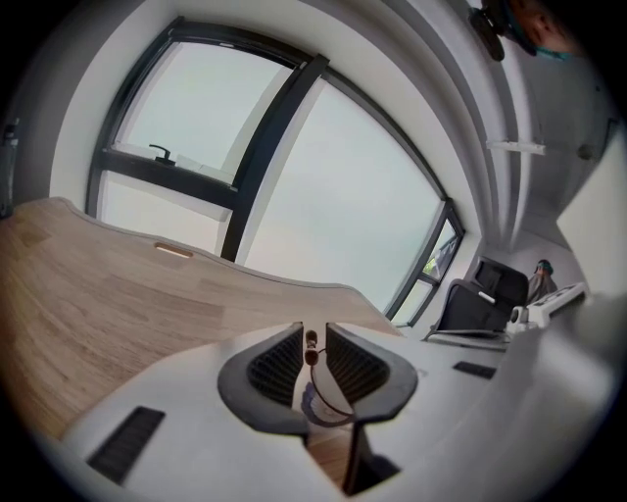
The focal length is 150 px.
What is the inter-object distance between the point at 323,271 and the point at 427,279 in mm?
1557

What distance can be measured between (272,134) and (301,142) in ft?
0.65

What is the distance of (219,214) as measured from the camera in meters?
0.66

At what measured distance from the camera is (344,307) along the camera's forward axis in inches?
17.79

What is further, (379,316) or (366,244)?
(366,244)

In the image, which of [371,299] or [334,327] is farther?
[371,299]

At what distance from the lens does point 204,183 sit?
0.56 meters

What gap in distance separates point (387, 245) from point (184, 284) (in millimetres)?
1286

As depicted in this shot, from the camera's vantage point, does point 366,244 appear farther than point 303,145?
Yes

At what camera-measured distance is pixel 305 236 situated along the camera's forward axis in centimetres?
89.2

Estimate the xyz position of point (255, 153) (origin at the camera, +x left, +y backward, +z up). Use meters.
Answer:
(0.250, -0.553, 0.423)

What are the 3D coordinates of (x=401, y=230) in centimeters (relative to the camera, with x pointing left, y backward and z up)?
(-76.7, -116.8, 17.2)

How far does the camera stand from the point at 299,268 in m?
0.96

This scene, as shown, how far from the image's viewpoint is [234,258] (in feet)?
2.24

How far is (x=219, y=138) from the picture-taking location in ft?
1.80

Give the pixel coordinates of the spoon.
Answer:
(312, 342)

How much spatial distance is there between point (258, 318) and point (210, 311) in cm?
9.0

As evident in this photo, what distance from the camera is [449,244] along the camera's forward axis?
1.71m
